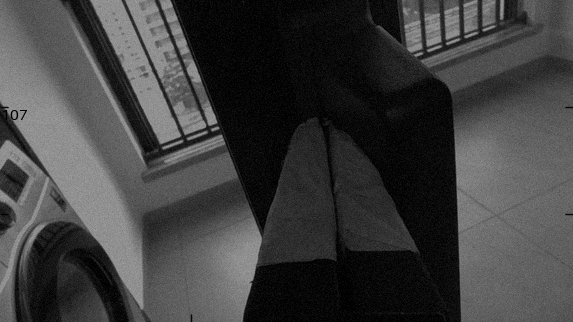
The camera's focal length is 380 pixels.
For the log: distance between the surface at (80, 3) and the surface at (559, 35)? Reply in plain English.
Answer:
I'd say 2.39 metres.
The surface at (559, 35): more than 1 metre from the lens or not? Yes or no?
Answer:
Yes
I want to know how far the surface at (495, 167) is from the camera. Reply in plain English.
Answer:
1.63 metres from the camera.
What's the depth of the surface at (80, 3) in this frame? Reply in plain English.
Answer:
Somewhere near 1.51 metres.
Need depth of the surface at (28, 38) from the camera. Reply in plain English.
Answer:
I'd say 1.34 metres.
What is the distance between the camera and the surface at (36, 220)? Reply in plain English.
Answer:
Depth: 0.85 metres.
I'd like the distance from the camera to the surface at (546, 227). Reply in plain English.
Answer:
1.31 metres.
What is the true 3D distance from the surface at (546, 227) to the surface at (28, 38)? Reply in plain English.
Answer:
roughly 1.97 metres
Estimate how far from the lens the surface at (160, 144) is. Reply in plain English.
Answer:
Its depth is about 1.93 metres.
